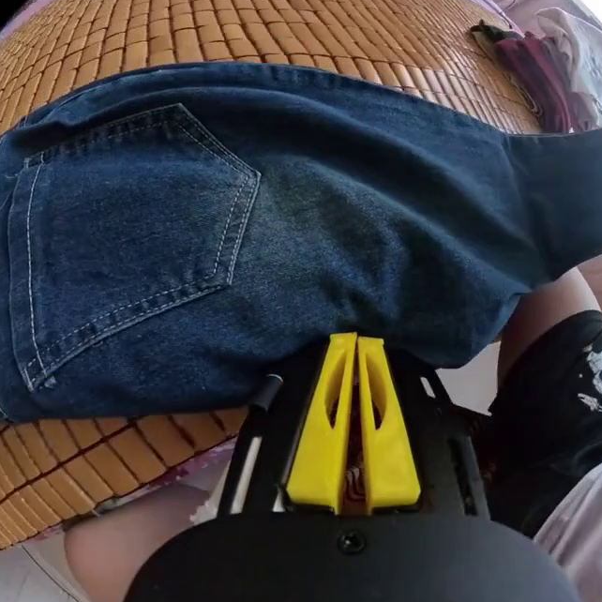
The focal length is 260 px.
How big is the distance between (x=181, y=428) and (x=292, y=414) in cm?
14.1

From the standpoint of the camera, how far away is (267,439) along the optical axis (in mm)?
72

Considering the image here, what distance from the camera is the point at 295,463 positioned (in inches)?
2.52

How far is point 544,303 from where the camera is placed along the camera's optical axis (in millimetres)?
333

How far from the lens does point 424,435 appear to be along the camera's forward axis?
6.5 centimetres

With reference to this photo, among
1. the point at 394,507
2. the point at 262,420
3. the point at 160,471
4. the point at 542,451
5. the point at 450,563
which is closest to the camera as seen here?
the point at 450,563

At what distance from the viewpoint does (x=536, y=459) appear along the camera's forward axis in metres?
0.211

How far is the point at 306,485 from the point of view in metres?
0.058

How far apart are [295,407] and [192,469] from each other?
0.183m

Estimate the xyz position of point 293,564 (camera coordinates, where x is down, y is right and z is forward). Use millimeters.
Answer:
(52, -5, 37)

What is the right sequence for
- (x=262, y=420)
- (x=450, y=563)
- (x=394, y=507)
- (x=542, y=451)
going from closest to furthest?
(x=450, y=563) < (x=394, y=507) < (x=262, y=420) < (x=542, y=451)

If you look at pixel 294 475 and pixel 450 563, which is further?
pixel 294 475

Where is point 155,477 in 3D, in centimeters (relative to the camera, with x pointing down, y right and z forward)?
(13.1, -12.4, 16.6)

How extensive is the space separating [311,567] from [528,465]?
1.275 feet

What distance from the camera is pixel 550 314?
314mm

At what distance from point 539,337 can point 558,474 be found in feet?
0.772

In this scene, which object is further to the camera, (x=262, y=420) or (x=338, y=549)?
(x=262, y=420)

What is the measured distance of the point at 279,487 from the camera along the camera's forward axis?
0.058 m

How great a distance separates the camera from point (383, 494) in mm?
52

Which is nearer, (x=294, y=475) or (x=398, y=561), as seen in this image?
(x=398, y=561)

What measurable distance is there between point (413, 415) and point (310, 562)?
2.09 inches

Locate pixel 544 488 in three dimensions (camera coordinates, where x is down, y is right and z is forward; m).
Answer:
(0.219, 0.277, 0.166)

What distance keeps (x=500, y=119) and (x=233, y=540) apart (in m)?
0.612
